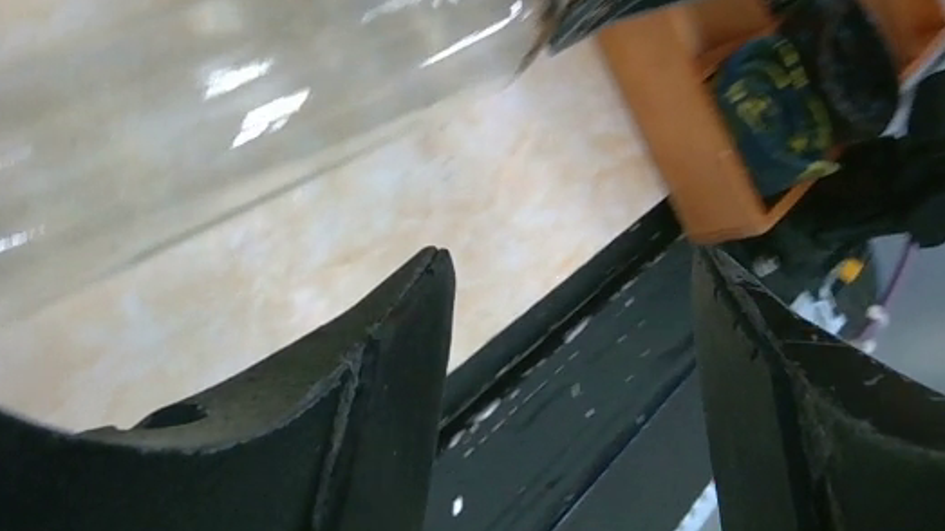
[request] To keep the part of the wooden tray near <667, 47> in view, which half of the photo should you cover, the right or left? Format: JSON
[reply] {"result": "left"}
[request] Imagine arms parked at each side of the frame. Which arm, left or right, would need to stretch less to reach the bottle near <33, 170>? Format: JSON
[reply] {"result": "left"}
